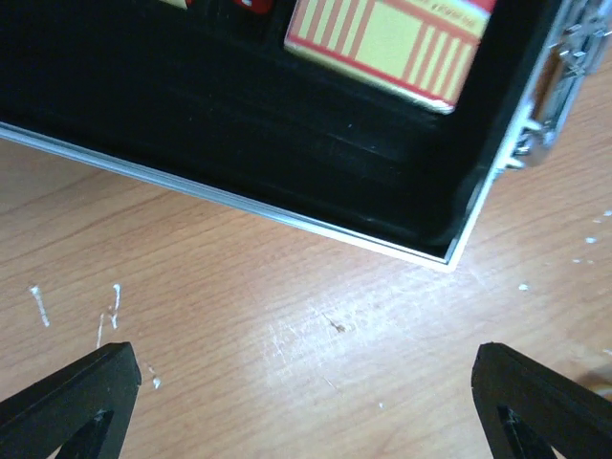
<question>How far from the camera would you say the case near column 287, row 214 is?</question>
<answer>Depth: 13.3 centimeters.</answer>
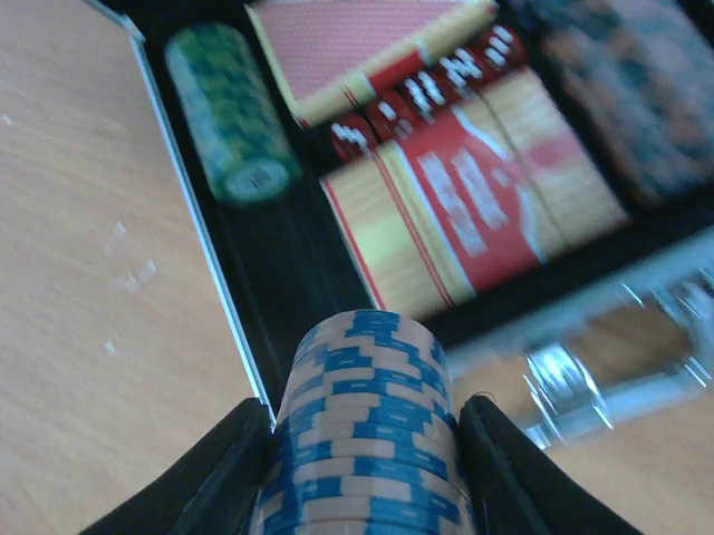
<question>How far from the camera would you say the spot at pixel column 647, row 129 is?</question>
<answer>Depth: 13.7 centimeters.</answer>
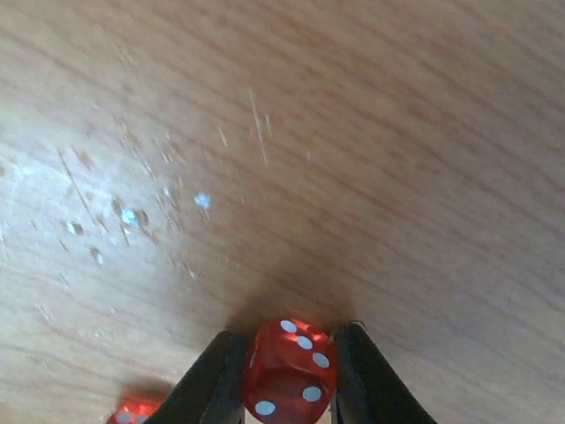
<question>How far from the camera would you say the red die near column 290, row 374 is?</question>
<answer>Depth: 8.4 centimeters.</answer>
